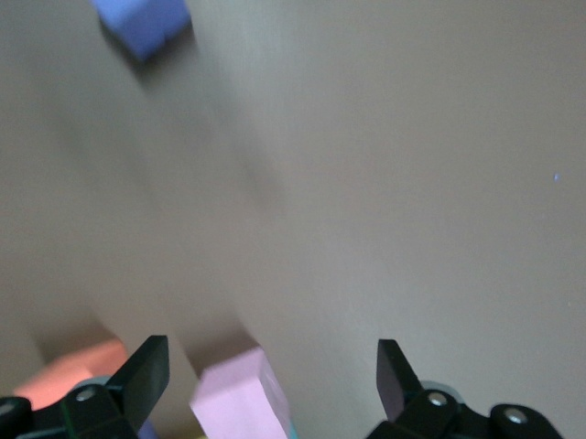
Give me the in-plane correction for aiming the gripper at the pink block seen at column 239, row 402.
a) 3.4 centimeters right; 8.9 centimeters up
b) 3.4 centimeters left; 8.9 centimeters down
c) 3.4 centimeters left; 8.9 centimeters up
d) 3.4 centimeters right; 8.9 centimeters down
b
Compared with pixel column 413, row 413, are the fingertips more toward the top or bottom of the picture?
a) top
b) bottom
a
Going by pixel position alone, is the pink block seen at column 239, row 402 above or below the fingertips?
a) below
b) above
a
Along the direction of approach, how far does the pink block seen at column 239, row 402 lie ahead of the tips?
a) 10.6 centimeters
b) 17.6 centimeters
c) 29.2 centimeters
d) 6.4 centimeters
a
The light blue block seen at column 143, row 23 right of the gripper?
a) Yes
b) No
b
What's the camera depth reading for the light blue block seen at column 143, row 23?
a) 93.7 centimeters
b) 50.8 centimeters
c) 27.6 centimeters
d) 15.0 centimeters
c
